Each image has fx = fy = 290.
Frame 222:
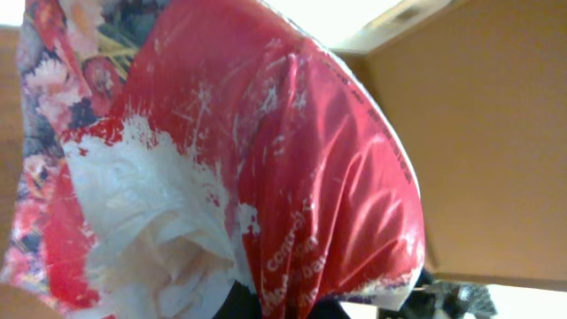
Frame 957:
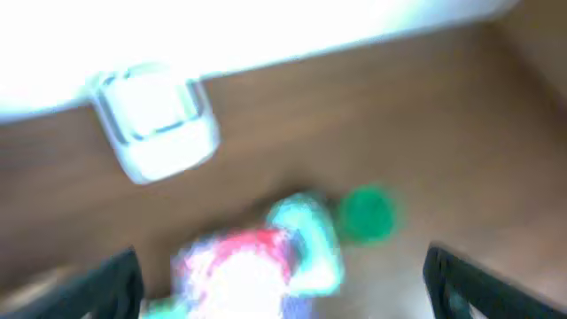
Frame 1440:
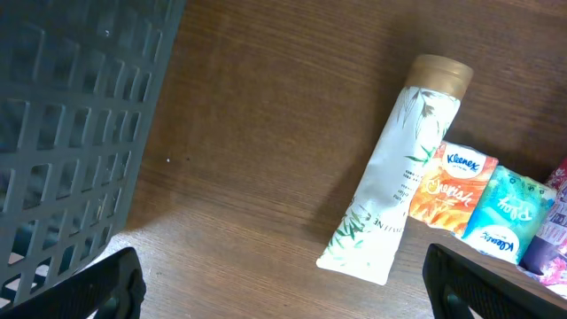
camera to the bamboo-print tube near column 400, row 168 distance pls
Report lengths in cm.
24.7
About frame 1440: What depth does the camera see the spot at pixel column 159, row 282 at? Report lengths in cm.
31.7
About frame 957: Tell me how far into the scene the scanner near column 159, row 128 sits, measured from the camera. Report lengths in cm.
34.4
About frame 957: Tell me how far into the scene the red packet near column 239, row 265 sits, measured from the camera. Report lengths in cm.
30.4
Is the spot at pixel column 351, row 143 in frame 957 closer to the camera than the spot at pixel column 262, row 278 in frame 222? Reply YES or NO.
NO
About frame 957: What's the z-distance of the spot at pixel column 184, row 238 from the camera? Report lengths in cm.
36.4
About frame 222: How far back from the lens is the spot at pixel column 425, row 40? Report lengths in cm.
87.8
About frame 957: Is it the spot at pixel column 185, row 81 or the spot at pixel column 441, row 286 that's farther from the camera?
spot at pixel column 185, row 81
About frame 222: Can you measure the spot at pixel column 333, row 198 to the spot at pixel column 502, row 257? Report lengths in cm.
104.1
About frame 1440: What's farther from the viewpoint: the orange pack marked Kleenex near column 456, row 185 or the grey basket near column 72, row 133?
orange pack marked Kleenex
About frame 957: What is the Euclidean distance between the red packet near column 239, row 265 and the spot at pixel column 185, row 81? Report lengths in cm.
23.1
